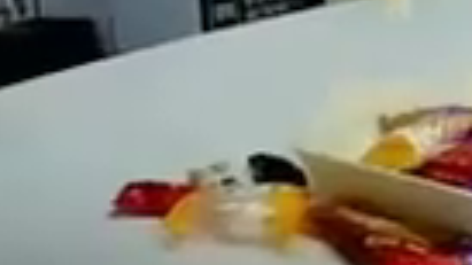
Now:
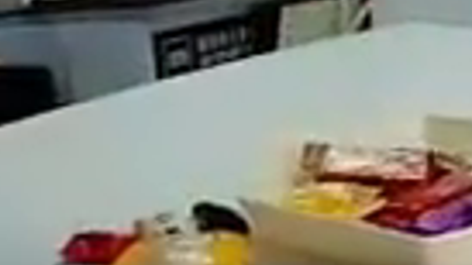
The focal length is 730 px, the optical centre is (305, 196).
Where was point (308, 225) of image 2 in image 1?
[367, 179]
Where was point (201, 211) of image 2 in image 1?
[257, 162]
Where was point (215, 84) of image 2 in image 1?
[263, 38]
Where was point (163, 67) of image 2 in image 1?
[209, 20]
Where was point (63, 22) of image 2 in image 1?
out of view
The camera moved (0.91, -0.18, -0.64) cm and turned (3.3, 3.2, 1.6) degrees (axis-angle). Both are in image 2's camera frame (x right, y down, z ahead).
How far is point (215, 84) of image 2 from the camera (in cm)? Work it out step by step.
In image 1: (263, 38)
Lens distortion: small
With the camera's turn undone = (263, 38) rotated by (-3.3, -3.2, -1.6) degrees = (219, 83)
Shift in x = 219 - 215 = 4 px, too small to triangulate
Depth by eye ~ 87.3 cm
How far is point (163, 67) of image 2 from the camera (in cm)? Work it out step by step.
In image 1: (209, 20)
Lens distortion: small
With the camera's turn undone = (209, 20) rotated by (-3.3, -3.2, -1.6) degrees = (164, 66)
Shift in x = 164 - 163 = 1 px, too small to triangulate
Depth by eye ~ 234.5 cm
